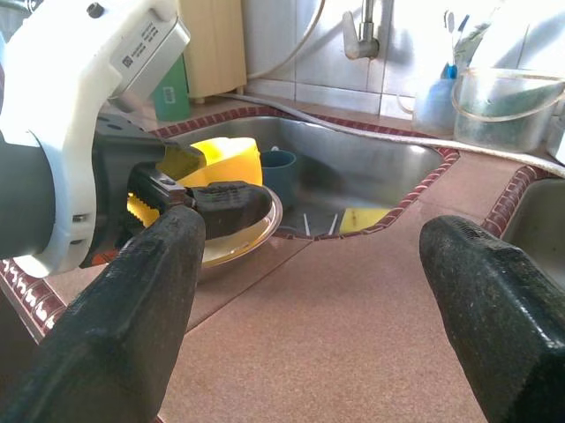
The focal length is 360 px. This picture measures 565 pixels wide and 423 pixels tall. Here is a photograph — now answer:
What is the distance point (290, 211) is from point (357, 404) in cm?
49.5

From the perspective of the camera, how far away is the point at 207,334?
20.5cm

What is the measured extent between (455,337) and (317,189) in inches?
23.49

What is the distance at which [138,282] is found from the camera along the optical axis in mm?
61

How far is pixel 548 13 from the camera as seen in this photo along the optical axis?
445 millimetres

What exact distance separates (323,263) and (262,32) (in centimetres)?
62.6

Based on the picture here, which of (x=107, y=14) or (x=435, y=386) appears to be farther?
(x=435, y=386)

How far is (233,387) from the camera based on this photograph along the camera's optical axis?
0.175 m

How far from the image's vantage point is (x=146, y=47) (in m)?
0.129

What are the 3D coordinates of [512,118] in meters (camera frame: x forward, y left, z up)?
(0.404, -0.266, 0.101)

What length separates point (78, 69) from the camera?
11.3 centimetres

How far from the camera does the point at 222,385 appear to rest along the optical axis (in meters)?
0.176

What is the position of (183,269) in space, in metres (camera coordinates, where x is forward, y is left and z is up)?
(0.078, 0.022, -0.014)

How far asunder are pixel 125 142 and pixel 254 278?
0.141 m

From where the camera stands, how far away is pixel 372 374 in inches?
7.02

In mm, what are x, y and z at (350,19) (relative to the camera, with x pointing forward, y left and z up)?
(535, -106, 283)

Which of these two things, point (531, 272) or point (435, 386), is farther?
point (435, 386)

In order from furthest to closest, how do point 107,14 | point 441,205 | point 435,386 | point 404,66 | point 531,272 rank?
1. point 404,66
2. point 441,205
3. point 435,386
4. point 107,14
5. point 531,272

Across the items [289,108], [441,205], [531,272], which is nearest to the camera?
[531,272]

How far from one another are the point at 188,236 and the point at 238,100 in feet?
2.338

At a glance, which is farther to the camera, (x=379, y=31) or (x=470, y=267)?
(x=379, y=31)

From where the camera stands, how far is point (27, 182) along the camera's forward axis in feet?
0.359

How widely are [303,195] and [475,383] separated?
0.608 m
